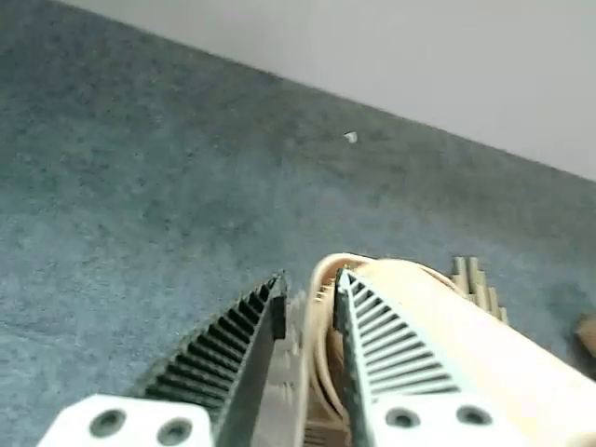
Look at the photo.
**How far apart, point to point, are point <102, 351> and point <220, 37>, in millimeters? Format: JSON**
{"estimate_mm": 297}

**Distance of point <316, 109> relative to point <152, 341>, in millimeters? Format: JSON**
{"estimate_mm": 260}

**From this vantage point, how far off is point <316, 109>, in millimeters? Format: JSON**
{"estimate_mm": 419}

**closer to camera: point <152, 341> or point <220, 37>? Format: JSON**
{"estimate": "point <152, 341>"}

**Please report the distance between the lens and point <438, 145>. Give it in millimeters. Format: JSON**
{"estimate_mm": 438}

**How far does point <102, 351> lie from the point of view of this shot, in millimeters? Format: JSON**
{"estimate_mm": 297}

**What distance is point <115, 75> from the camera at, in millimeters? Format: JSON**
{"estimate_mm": 382}

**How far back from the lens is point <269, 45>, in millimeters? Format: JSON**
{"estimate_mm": 406}

